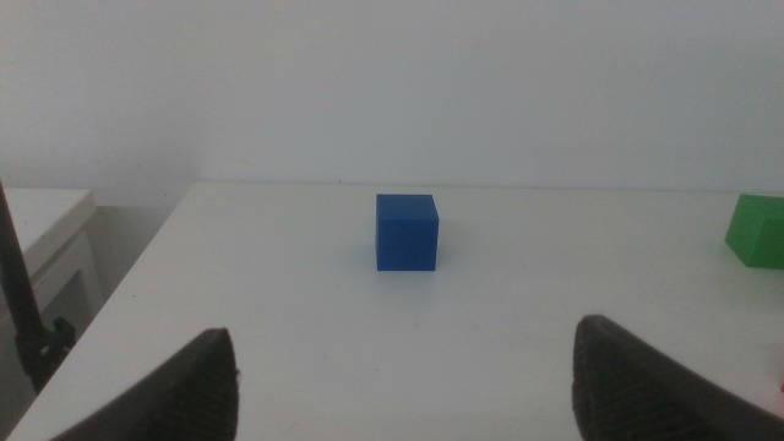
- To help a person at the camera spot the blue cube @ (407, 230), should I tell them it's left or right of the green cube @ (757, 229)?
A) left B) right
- A)
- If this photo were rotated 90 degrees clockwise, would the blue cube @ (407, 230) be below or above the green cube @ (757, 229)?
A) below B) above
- B)
